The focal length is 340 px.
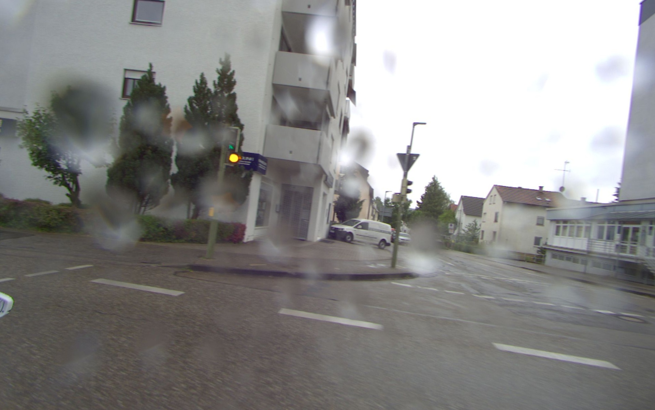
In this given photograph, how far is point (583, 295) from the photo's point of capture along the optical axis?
36.9 feet

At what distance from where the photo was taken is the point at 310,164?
13.6m

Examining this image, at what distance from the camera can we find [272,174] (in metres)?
14.7

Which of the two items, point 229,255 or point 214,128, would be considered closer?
point 229,255

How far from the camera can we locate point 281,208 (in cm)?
1652

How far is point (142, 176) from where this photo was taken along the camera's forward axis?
898cm

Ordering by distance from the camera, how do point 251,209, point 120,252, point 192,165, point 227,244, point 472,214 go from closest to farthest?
point 120,252
point 192,165
point 227,244
point 251,209
point 472,214

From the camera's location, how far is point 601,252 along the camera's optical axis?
974 inches

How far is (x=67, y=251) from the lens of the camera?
6.85 meters

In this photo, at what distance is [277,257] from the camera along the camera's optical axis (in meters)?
9.42

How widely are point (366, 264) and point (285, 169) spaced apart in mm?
7317

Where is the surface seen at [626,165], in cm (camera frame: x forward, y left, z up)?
(2498, -2209, 347)

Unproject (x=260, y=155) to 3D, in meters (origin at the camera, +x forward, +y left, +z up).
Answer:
(12.17, 2.46, 2.05)

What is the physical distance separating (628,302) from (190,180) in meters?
14.3

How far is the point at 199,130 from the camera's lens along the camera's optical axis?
9.97 meters

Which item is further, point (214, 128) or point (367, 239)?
point (367, 239)

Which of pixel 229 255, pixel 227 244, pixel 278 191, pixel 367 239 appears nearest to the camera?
pixel 229 255

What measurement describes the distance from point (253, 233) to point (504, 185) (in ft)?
162

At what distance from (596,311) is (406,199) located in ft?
19.6

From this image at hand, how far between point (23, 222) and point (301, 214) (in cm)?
1038

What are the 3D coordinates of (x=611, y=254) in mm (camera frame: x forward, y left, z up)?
(22905, -19219, -2657)

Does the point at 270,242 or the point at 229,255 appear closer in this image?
the point at 229,255

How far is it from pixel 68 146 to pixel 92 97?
4.63m
